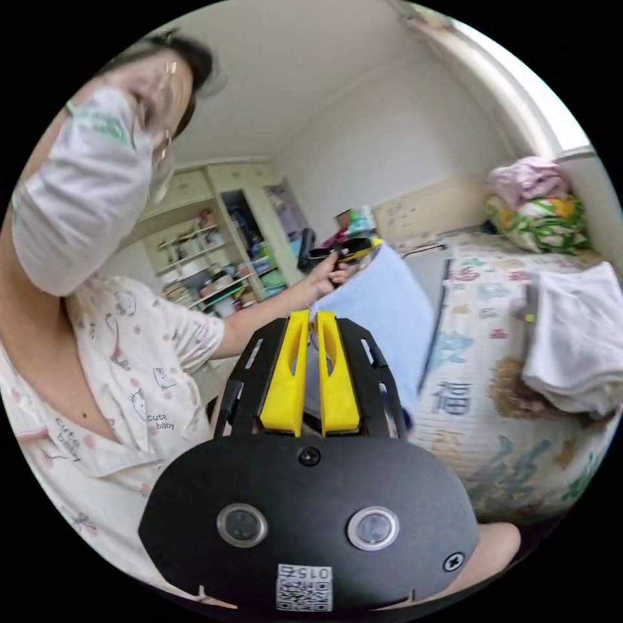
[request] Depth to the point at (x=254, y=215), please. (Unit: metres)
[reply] 2.8
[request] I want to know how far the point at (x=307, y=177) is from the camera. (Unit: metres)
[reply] 2.8
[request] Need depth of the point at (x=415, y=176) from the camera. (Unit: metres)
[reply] 1.8
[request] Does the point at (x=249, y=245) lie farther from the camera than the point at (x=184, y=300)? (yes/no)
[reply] yes
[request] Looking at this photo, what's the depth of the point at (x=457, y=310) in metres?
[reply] 0.5
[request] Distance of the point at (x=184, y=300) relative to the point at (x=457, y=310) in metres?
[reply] 2.9
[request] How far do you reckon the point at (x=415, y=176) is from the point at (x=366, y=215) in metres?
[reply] 0.9
